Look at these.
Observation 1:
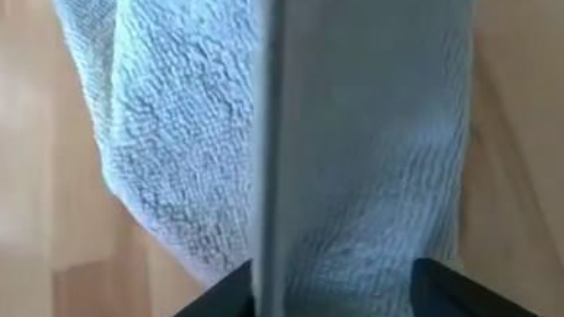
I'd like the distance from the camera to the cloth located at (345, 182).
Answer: roughly 4.7 inches
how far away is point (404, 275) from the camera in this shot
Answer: roughly 4.5 inches
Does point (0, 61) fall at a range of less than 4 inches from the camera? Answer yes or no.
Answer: no
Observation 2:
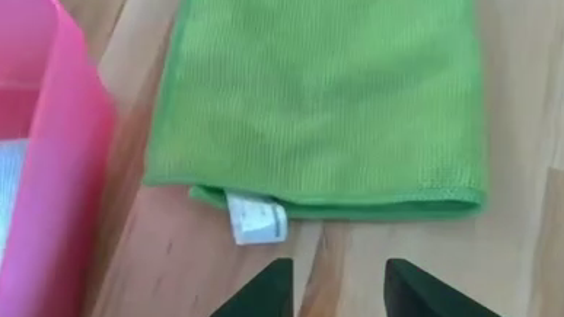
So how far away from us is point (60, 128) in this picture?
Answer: roughly 7.3 inches
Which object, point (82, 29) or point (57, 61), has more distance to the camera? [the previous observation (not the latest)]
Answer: point (57, 61)
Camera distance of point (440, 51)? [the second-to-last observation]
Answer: roughly 5.0 inches
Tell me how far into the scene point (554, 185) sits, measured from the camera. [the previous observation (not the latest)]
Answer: roughly 5.7 inches
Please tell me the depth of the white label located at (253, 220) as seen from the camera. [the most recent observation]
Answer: roughly 8.1 inches
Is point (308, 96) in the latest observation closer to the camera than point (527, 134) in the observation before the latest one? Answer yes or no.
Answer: no
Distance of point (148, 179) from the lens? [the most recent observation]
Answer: roughly 8.3 inches
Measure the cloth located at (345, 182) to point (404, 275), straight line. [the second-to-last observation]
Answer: roughly 1.1 inches
